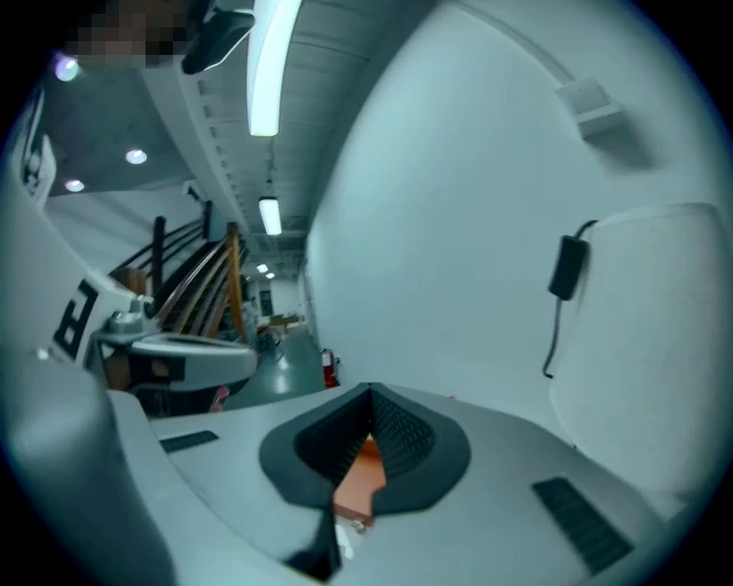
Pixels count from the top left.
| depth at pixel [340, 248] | 122 centimeters |
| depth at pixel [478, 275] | 35 centimeters |
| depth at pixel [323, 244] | 174 centimeters |
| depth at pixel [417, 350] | 57 centimeters |
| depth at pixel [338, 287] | 137 centimeters |
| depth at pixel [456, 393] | 42 centimeters |
